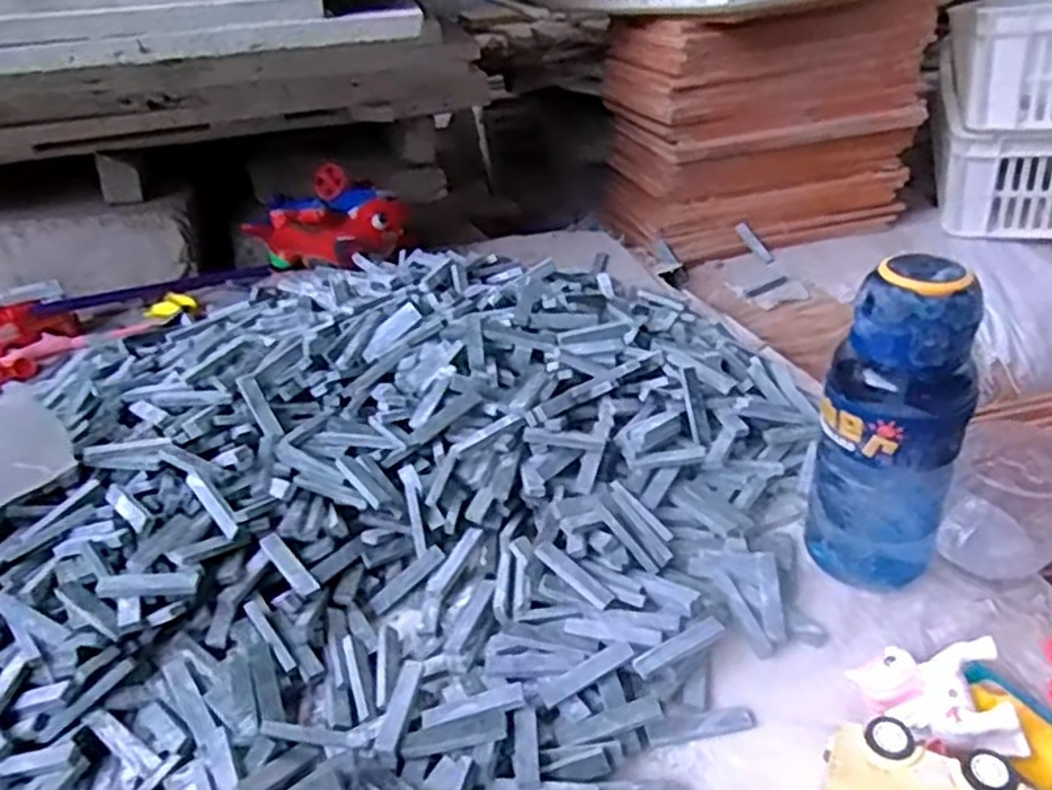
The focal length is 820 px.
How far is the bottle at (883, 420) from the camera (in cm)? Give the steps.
Edges: (944, 257), (846, 584)
True span ≈ 23.1 cm
Apparent span = √((944 - 846)² + (584 - 257)²) = 341 px
Distance from the camera = focal length × true span / apparent span = 820 × 23.1 / 341 = 55.5 cm
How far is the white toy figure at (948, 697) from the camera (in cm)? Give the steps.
Edges: (845, 674), (1031, 754)
True span ≈ 12.1 cm
Apparent span = √((1031 - 845)² + (754 - 674)²) = 202 px
Distance from the camera = focal length × true span / apparent span = 820 × 12.1 / 202 = 49.1 cm
